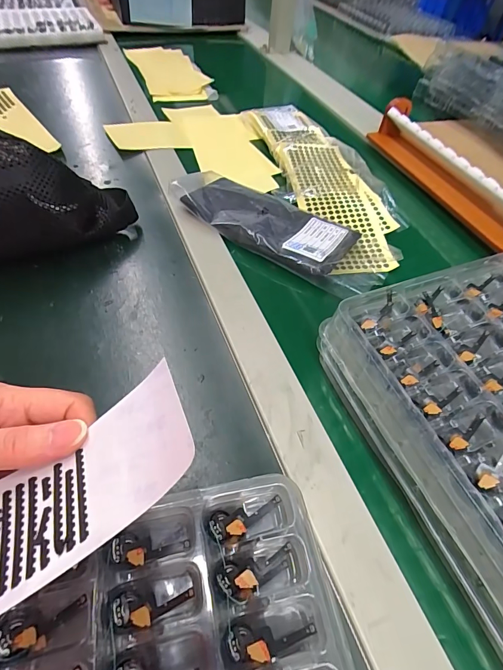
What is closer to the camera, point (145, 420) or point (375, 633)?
point (145, 420)

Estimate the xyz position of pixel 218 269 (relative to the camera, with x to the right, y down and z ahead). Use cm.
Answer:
(-3.4, -6.9, 38.8)

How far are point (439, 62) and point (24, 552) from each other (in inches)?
38.00

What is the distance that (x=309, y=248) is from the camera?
0.392 m

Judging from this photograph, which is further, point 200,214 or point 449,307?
point 200,214

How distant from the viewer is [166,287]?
1.164 ft

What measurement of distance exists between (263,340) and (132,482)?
187mm

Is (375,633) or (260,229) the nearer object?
(375,633)

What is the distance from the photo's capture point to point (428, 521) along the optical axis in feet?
0.744

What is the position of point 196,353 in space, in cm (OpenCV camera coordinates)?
(-4.6, 1.5, 31.1)

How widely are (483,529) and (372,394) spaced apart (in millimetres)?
92

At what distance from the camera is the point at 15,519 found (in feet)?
0.559

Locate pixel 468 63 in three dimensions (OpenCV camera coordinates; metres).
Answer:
(0.407, -0.509, 0.685)

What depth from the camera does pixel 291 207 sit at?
42.8 centimetres

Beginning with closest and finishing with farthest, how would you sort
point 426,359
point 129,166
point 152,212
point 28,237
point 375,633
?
point 375,633, point 426,359, point 28,237, point 152,212, point 129,166

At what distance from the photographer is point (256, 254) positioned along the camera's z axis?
15.73 inches

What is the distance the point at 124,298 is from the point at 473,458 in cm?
29.6

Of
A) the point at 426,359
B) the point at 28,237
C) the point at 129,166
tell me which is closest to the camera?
the point at 426,359

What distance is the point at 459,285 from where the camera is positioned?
295 millimetres

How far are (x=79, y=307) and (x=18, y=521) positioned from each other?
19.8cm

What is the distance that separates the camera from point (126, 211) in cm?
38.8

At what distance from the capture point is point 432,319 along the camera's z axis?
0.901ft

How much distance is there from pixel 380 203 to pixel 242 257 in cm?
19.4
